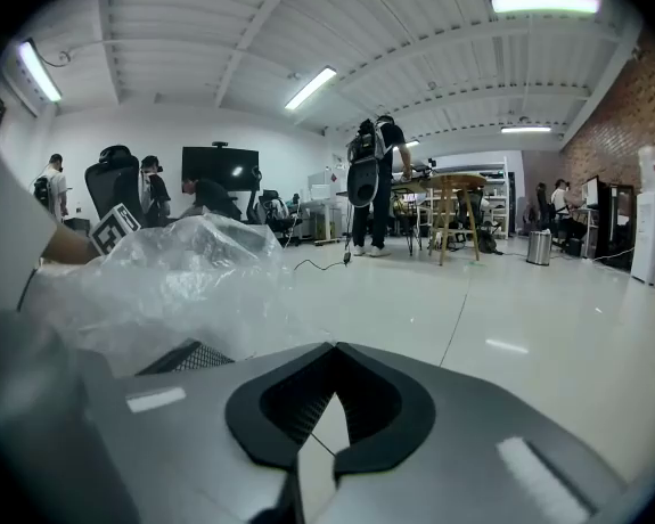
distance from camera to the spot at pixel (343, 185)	404.3 centimetres
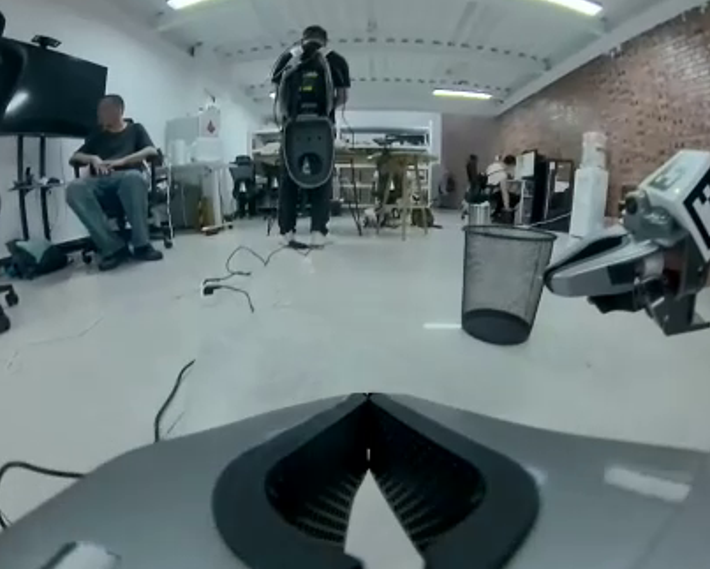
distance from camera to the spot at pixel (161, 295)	92.5 centimetres
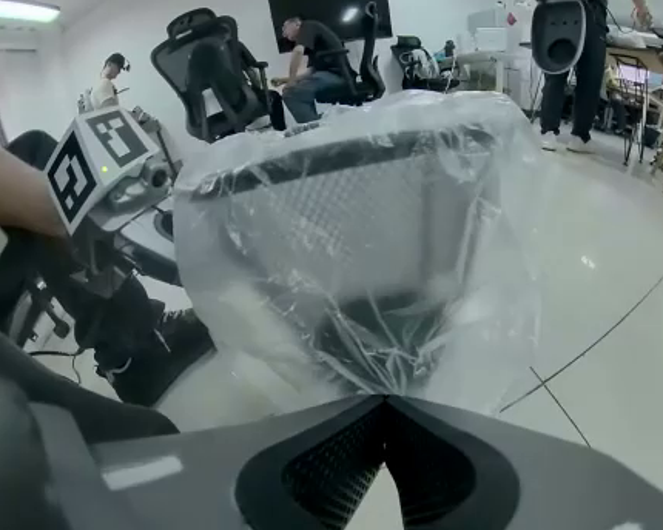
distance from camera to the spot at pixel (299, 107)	189.4 centimetres
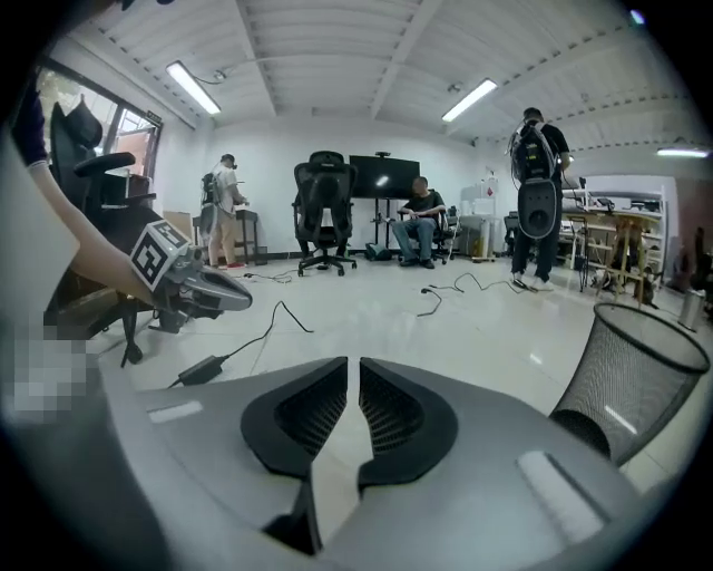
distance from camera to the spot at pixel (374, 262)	232.0 centimetres
